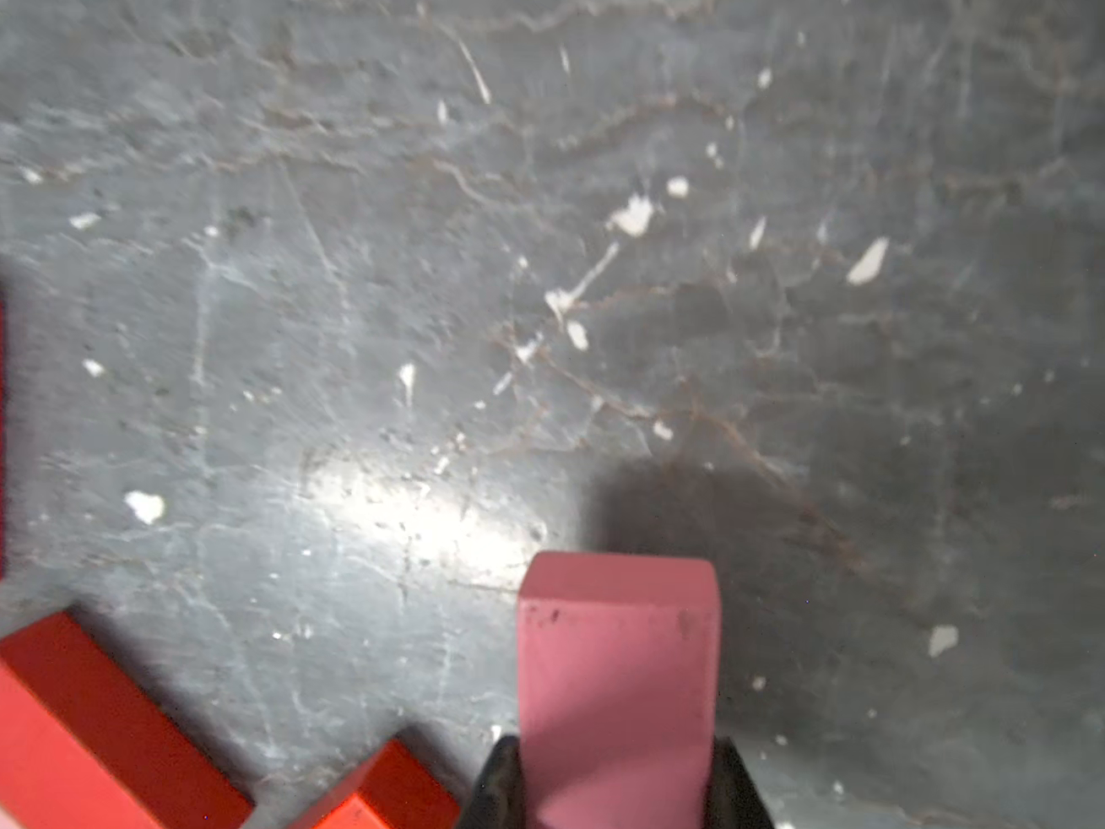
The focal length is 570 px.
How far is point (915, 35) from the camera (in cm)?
8.2
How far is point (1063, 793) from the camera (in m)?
0.10
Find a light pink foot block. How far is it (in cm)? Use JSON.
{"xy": [617, 619], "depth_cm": 8.7}
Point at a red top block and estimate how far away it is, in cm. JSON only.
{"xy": [49, 724], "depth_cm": 11.5}
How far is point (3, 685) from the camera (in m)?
0.11
